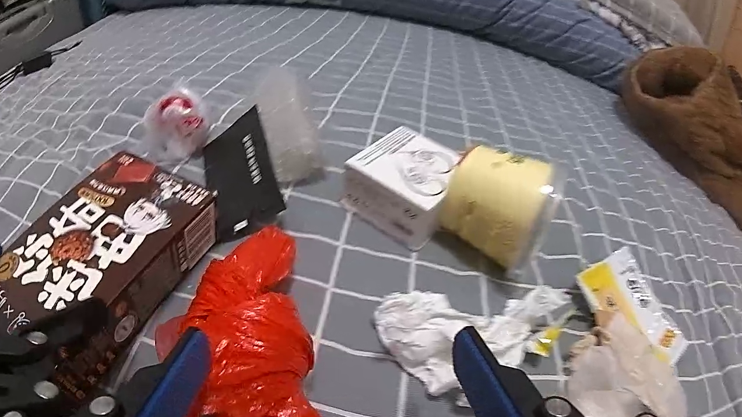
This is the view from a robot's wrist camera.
- Before I do anything, I need to know how wide the white box is. Answer in metres.
- ~0.070 m
- What distance separates the white box from the camera in metres?
- ~0.230 m
